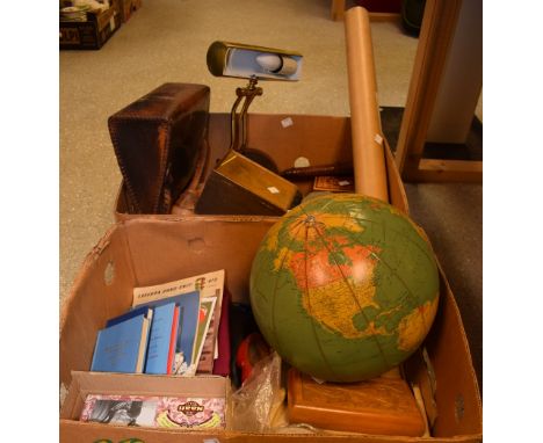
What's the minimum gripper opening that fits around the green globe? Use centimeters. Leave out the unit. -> 29.2
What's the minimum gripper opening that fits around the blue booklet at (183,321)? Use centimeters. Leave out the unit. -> 12.9
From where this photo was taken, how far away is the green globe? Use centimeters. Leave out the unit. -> 110.5
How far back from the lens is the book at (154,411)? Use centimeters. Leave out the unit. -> 118.0
